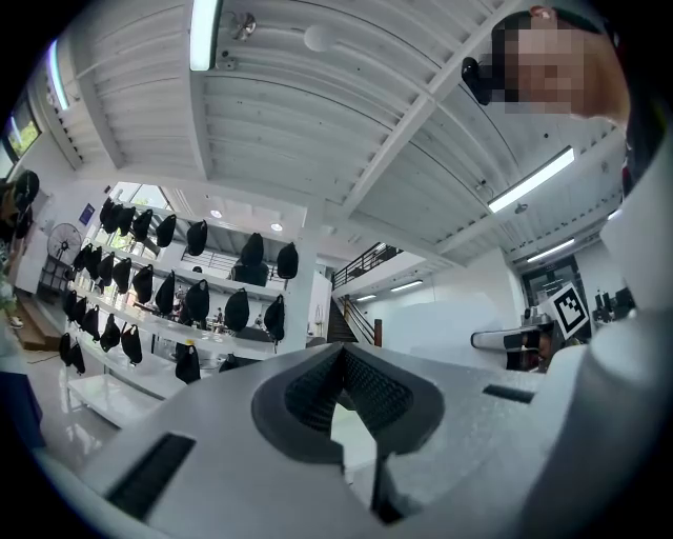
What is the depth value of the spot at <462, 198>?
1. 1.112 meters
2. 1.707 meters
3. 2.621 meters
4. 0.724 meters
2
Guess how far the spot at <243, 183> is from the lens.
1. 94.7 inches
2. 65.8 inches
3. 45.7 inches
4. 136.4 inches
2
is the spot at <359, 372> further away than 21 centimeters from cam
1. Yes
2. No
2
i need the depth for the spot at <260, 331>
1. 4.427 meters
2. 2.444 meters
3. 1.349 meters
3
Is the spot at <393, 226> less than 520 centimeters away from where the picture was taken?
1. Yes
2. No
1
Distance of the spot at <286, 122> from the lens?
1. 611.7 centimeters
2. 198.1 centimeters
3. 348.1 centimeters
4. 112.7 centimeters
4
